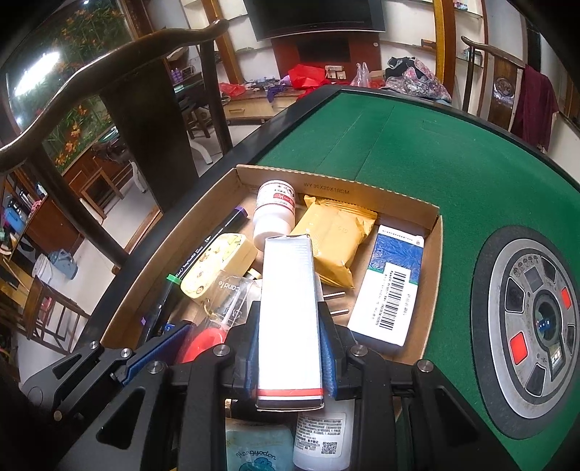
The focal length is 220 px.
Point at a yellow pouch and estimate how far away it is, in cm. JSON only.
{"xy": [335, 236], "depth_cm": 15.6}
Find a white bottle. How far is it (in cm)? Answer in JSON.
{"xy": [274, 214], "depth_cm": 17.0}
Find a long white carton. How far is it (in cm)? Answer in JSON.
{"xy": [288, 308], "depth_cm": 10.0}
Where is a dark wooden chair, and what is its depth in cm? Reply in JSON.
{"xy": [144, 108], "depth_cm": 23.5}
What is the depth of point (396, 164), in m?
0.23
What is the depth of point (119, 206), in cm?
188.3
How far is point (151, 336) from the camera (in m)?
0.15
